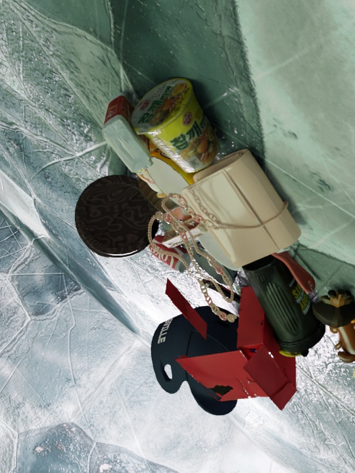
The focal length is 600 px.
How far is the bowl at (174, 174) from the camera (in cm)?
96.3
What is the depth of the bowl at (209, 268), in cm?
119.6
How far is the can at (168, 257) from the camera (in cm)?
138.9
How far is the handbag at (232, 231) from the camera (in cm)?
84.2
